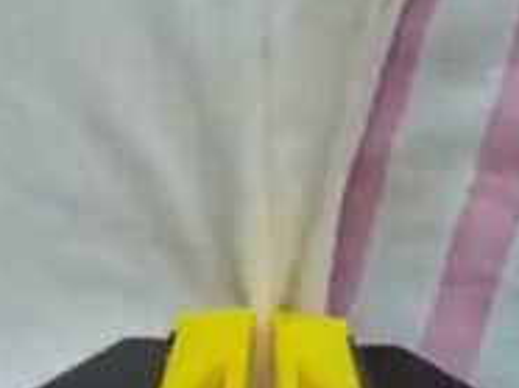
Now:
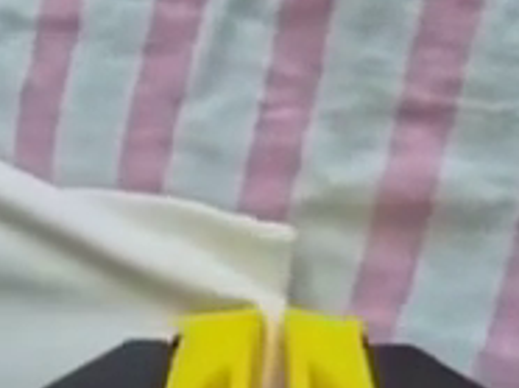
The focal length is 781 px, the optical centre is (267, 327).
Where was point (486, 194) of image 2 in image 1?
out of view
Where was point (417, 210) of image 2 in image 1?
out of view
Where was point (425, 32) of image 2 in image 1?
out of view
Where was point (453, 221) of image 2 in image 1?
out of view
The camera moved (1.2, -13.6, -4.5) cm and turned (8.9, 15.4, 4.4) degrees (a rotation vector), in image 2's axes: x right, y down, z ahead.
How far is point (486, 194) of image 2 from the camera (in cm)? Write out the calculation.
In image 1: out of view, so can't triangulate
Depth ≈ 18.9 cm
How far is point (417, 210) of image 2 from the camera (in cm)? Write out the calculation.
In image 1: out of view, so can't triangulate
Depth ≈ 19.5 cm
